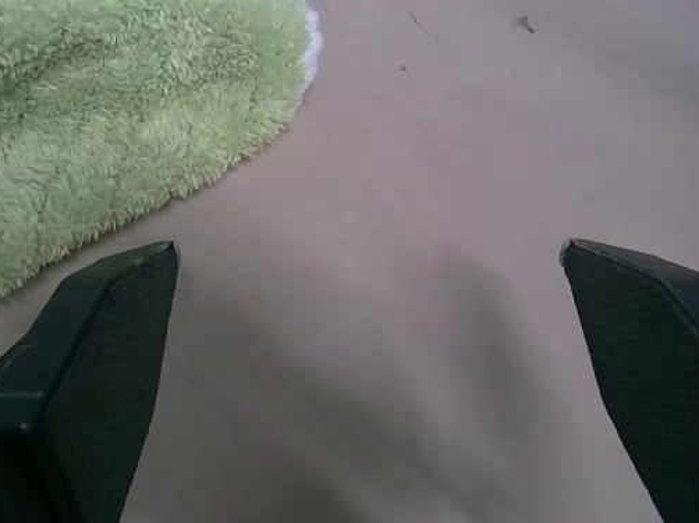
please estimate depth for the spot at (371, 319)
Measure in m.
0.122 metres
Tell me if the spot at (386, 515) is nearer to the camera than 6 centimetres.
no
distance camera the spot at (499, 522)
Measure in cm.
10.4 centimetres
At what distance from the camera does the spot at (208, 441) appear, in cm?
10.2 centimetres
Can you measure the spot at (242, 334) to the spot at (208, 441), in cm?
2.3 centimetres
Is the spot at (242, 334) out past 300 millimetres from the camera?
no
